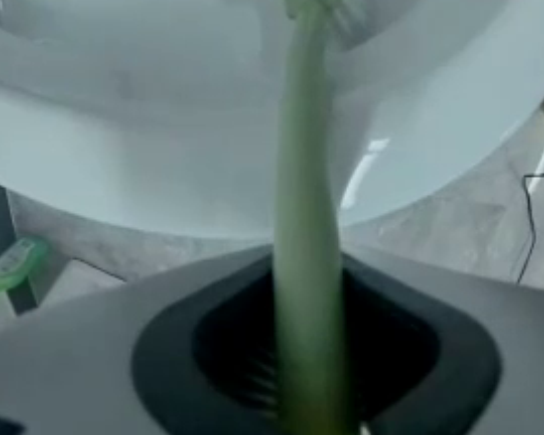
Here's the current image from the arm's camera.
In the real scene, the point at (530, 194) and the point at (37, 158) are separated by 81.3 cm, point to point.
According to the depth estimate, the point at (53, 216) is 67.6 cm from the camera.
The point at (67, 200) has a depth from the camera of 12.3 cm.
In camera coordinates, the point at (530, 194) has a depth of 56.6 cm.
